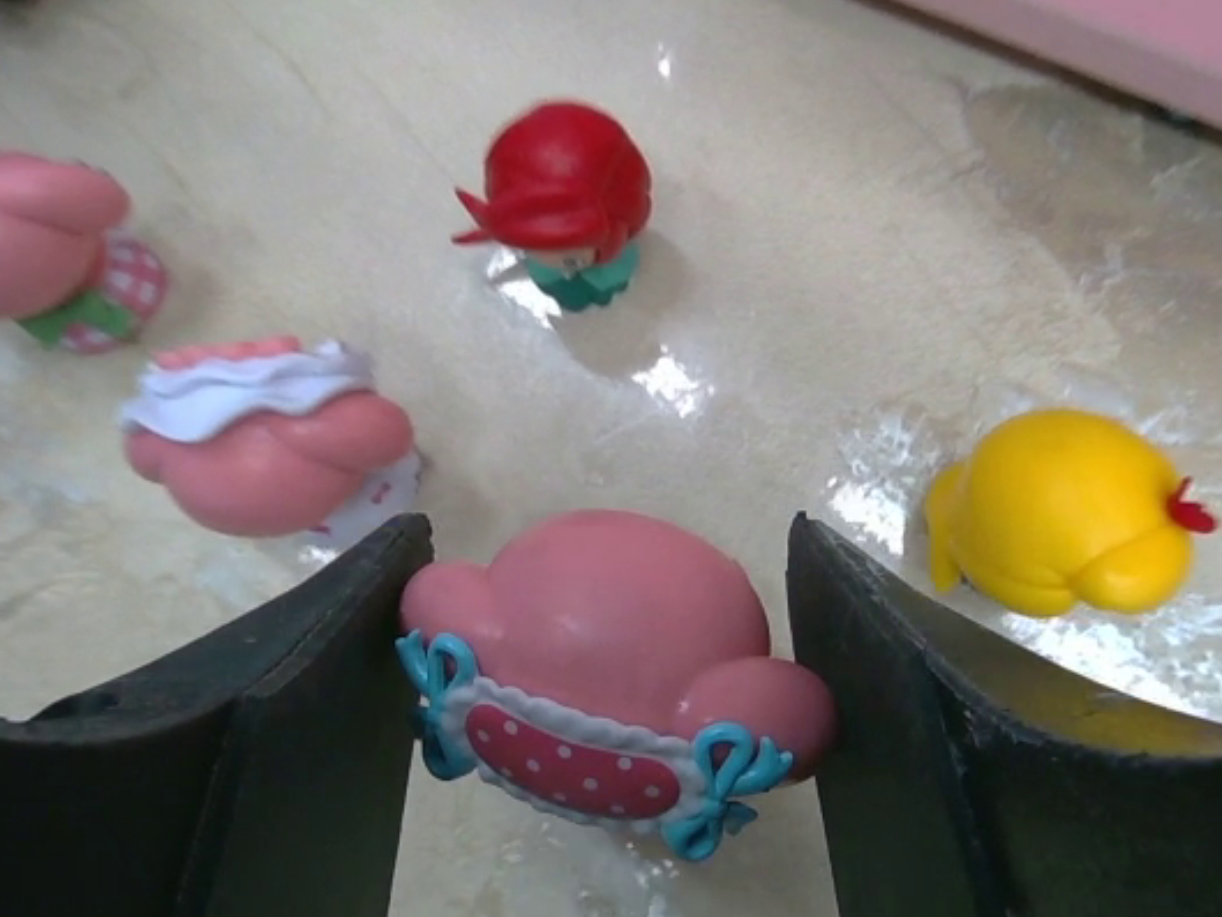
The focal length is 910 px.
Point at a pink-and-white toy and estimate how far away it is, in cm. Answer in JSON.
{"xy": [594, 671], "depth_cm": 10.1}
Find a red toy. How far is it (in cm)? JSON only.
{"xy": [569, 179], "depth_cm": 17.4}
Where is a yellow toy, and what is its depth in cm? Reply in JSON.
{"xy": [1061, 513], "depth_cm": 14.2}
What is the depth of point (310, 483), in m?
0.173
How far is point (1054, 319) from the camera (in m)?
0.201
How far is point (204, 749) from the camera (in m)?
0.062
